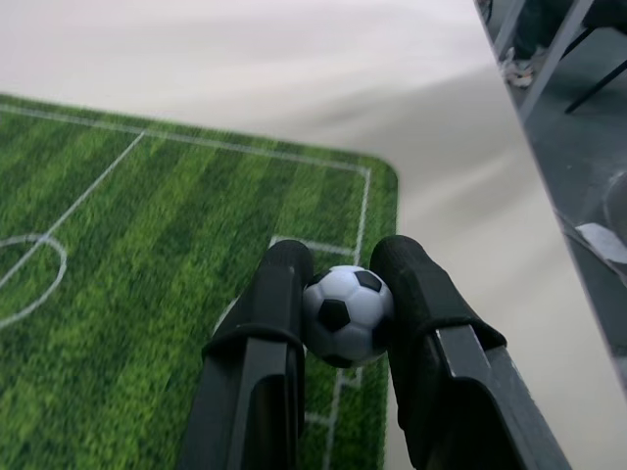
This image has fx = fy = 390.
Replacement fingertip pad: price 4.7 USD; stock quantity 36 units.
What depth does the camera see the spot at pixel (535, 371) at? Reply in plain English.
From the lens, the spot at pixel (535, 371) is about 10.8 cm away.
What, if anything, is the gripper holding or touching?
A miniature soccer ball
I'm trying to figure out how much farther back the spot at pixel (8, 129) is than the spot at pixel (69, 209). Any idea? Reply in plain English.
The additional distance from the camera to the spot at pixel (8, 129), beyond the spot at pixel (69, 209), is 4.1 cm.
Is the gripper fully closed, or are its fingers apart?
The gripper is partly open, with its fingers apart on either side of an object.
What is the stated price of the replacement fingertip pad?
4.7 USD
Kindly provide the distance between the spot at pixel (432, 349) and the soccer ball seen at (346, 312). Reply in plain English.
Straight-line distance, the spot at pixel (432, 349) to the soccer ball seen at (346, 312): 1.9 cm.
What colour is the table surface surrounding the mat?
The table surface is white.
